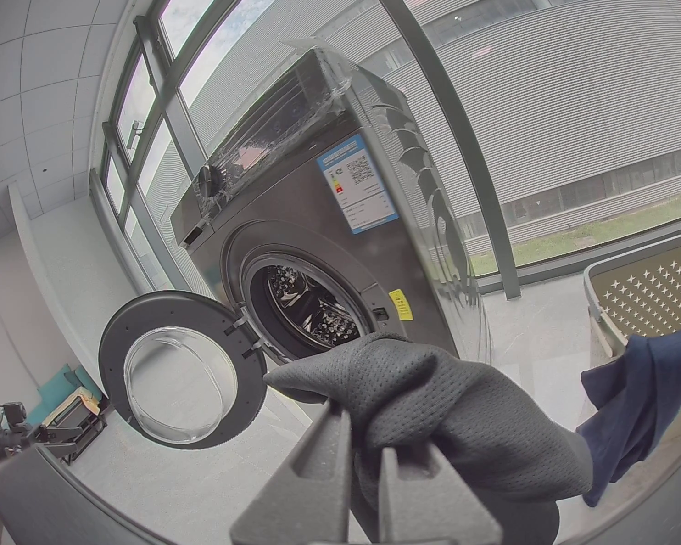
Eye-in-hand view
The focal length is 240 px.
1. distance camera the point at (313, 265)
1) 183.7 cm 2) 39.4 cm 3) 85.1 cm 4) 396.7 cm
2
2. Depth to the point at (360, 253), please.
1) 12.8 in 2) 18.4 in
1
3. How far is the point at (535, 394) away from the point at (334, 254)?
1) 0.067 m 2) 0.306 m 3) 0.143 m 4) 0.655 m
4
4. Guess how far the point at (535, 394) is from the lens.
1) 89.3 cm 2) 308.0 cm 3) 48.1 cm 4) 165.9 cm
3
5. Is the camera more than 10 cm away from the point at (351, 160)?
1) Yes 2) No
1
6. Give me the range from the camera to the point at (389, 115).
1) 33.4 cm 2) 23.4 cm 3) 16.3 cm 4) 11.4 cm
1
